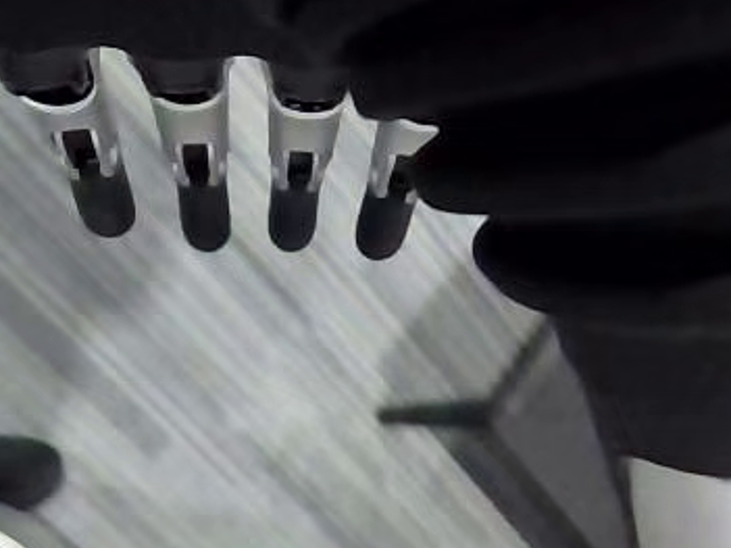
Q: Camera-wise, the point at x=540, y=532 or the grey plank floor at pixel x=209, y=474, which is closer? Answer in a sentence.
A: The grey plank floor at pixel x=209, y=474 is closer to the camera.
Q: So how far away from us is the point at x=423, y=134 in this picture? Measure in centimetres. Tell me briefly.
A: Looks like 13.9 cm.
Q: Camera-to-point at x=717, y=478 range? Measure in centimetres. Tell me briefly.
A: 8.9 cm or so.
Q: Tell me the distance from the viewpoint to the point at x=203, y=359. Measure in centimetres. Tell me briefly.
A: About 62.6 cm from the camera.
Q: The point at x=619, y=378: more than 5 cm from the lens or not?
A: yep
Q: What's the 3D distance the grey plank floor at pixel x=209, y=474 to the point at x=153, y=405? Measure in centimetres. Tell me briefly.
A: Roughly 9.2 cm.
